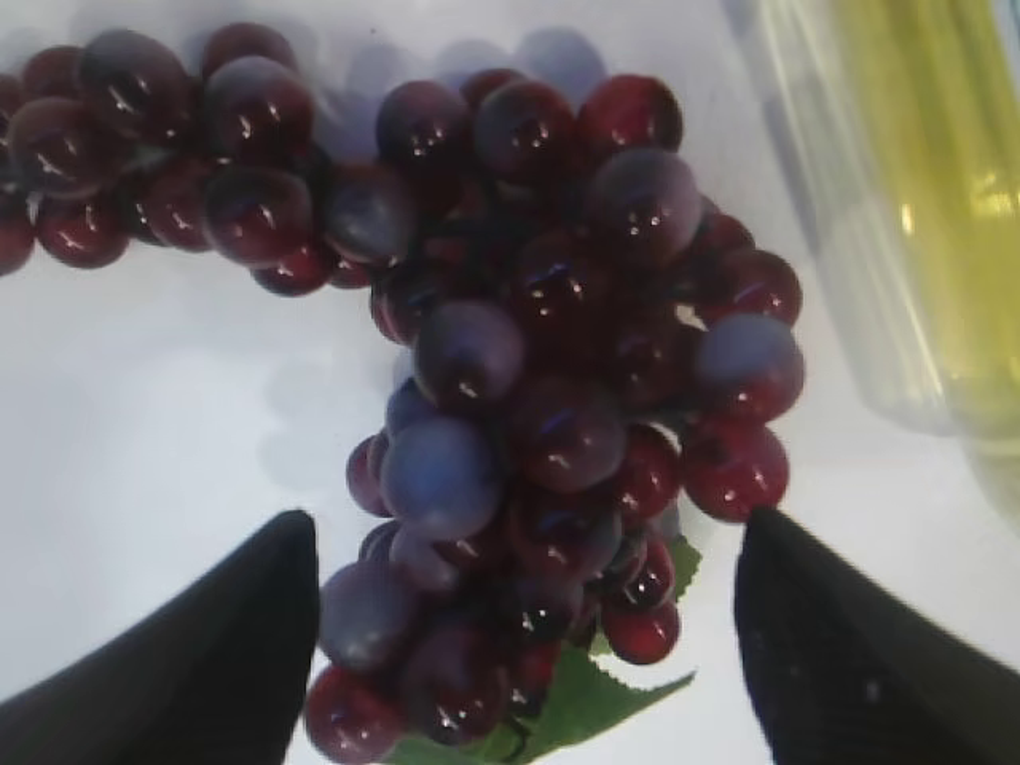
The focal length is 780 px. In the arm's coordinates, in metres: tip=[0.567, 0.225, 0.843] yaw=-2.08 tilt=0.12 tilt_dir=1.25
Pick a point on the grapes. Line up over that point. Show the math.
Grapes: at (526, 384)
Going straight down, the gripper lands at: (530, 538)
Gap right in the picture ≈ -0.001 m
Gap up in the picture ≈ 0.025 m
Picture right, in the arm's axes = (cos(yaw), sin(yaw)) = (cos(-2.08), sin(-2.08)) = (-0.487, -0.873)
Picture up, in the arm's axes = (-sin(yaw), cos(yaw)) = (0.873, -0.487)
Move = gap right · picture right + gap up · picture up = -0.001 · (-0.487, -0.873) + 0.025 · (0.873, -0.487) = (0.022, -0.011) m
Goal = tip + move = (0.567, 0.225) + (0.022, -0.011) = (0.589, 0.214) m
Length of the move = √(0.022² + (-0.011)²) = 0.025 m
Lined up before the move (within 0.02 m)? 0.025 ≥ 0.02, so no
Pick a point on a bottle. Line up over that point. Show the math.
Bottle: at (893, 209)
Going straight down, the gripper lands at: (530, 538)
Gap right in the picture ≈ 0.070 m
Gap up in the picture ≈ 0.040 m
Picture right, in the arm's axes = (cos(yaw), sin(yaw)) = (cos(-2.08), sin(-2.08)) = (-0.487, -0.873)
Picture up, in the arm's axes = (-sin(yaw), cos(yaw)) = (0.873, -0.487)
Move = gap right · picture right + gap up · picture up = 0.070 · (-0.487, -0.873) + 0.040 · (0.873, -0.487) = (0.001, -0.081) m
Goal = tip + move = (0.567, 0.225) + (0.001, -0.081) = (0.568, 0.144) m
Length of the move = √(0.001² + (-0.081)²) = 0.081 m
Lined up before the move (within 0.02 m)? 0.081 ≥ 0.02, so no
